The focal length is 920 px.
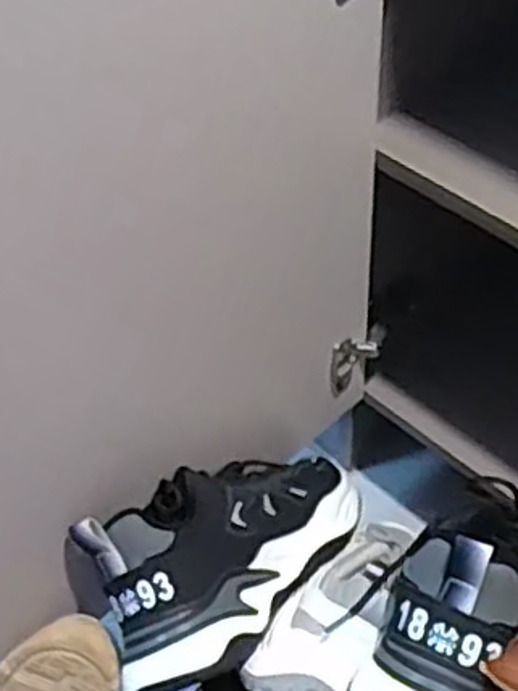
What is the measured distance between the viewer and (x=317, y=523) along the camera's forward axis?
72.5 centimetres

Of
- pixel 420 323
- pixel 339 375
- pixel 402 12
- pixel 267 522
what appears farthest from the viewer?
pixel 420 323

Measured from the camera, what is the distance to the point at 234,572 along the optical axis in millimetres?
641

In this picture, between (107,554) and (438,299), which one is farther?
(438,299)

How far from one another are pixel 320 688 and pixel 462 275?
1.429 ft

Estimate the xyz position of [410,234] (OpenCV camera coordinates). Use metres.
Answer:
(0.127, -0.092, 0.767)

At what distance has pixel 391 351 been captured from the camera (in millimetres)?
885

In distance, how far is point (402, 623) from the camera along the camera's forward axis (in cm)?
53.8

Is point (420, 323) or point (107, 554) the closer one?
point (107, 554)

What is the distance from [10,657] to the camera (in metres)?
0.647

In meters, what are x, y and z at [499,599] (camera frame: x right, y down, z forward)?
(0.132, 0.140, 0.511)

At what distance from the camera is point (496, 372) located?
0.898 metres

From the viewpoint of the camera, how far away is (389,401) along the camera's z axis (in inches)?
33.92

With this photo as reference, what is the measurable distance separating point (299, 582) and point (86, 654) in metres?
0.161

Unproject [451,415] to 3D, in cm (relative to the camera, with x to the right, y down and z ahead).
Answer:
(18.6, 6.8, 89.5)

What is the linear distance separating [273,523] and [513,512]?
182mm

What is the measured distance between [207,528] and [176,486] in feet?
0.156

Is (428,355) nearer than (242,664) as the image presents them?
No

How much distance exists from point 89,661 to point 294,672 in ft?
0.481

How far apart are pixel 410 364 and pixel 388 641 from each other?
0.374m

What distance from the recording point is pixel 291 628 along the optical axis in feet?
2.096

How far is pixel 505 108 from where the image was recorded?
0.671 metres

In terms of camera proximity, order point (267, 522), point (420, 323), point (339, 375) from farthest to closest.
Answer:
point (420, 323), point (339, 375), point (267, 522)
